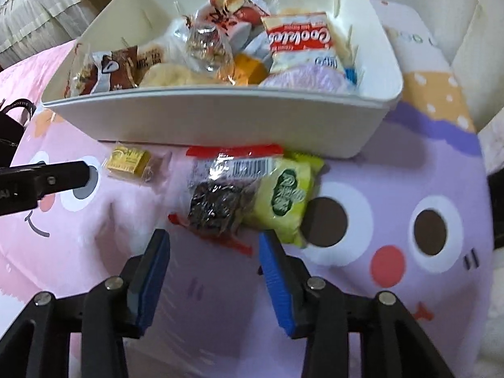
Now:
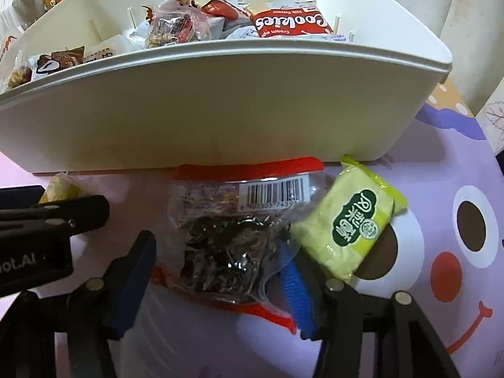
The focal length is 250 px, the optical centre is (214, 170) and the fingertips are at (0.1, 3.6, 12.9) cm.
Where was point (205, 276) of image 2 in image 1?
[201, 219]
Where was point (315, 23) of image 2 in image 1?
[318, 39]
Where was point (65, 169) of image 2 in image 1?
[120, 140]
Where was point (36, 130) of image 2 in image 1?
[103, 118]
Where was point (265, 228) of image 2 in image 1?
[239, 191]
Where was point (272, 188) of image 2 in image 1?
[249, 164]
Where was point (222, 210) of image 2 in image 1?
[217, 177]
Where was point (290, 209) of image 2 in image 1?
[256, 179]
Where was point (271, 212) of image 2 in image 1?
[245, 181]
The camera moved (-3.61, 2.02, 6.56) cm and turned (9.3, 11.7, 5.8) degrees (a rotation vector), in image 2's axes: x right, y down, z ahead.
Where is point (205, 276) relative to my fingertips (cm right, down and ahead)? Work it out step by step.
In image 1: (201, 219)
Lens distortion: small
Without the rotation = (201, 219) rotated by (-9.3, -11.7, -5.8) degrees = (154, 269)
Disparity in x = 154 - 205 = -51 px
Pixels from centre = 154 - 214 = -60 px
Depth = (focal length · move right - pixels from centre · move ahead) / disparity = (250 · (-3.61) - (-60) · 6.56) / (-51) = (-902.5 - (-393.6)) / (-51) = -508.9 / (-51) = 10.0 cm
Right of the camera ≈ -0.4 cm
Down from the camera ≈ 4.5 cm
Offset = (right, down, depth) - fingertips = (-0.4, 4.5, 10.0) - (0.1, 3.6, 12.9) = (-0.5, 0.9, -2.9) cm
Between the fingers? maybe
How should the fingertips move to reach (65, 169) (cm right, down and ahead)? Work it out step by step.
In image 1: (120, 140)
Lens distortion: too large to triangulate
Estimated depth ≈ 16.2 cm
Right of the camera ≈ -11.1 cm
Down from the camera ≈ -0.1 cm
Offset = (right, down, depth) - fingertips = (-11.1, -0.1, 16.2) - (0.1, 3.6, 12.9) = (-11.2, -3.7, 3.3) cm
Between the fingers? no
